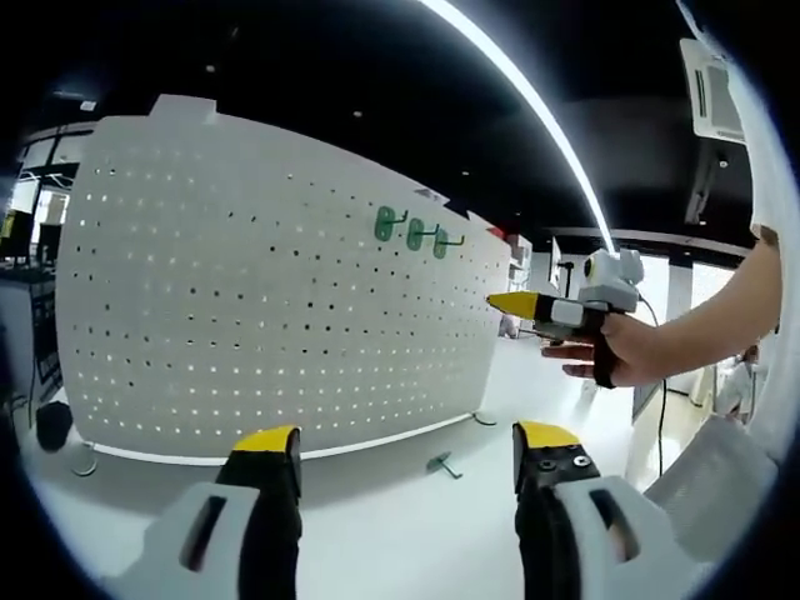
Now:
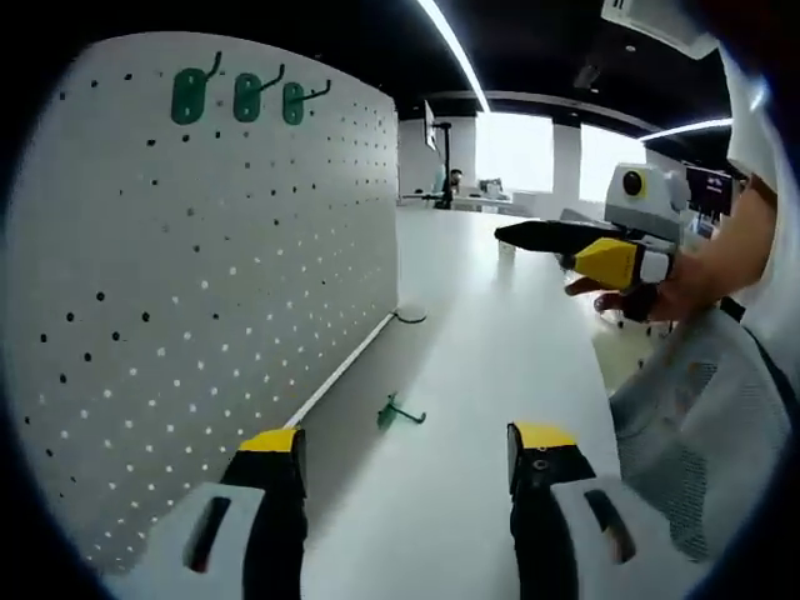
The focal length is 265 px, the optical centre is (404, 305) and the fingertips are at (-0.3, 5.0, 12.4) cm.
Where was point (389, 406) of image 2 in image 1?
[439, 460]
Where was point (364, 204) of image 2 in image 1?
[473, 323]
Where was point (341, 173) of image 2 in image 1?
[462, 298]
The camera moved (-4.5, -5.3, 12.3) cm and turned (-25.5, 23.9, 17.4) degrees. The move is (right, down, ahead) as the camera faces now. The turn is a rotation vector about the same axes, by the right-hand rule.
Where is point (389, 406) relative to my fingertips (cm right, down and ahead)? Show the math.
Match in image 1: (439, 460)
Lens distortion: too large to triangulate
Depth by eye: about 27.0 cm
Right of the camera: about -1.6 cm
Down from the camera: about 10.9 cm
Offset = (right, down, depth) - fingertips = (-1.6, 10.9, 27.0) - (-0.3, 5.0, 12.4) = (-1.3, 5.9, 14.6) cm
Between the fingers? no
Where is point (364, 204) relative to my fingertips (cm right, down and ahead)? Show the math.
Match in image 1: (473, 323)
Lens distortion: too large to triangulate
Depth by eye: about 31.7 cm
Right of the camera: about -5.0 cm
Down from the camera: about -12.8 cm
Offset = (right, down, depth) - fingertips = (-5.0, -12.8, 31.7) - (-0.3, 5.0, 12.4) = (-4.7, -17.8, 19.3) cm
Between the fingers? no
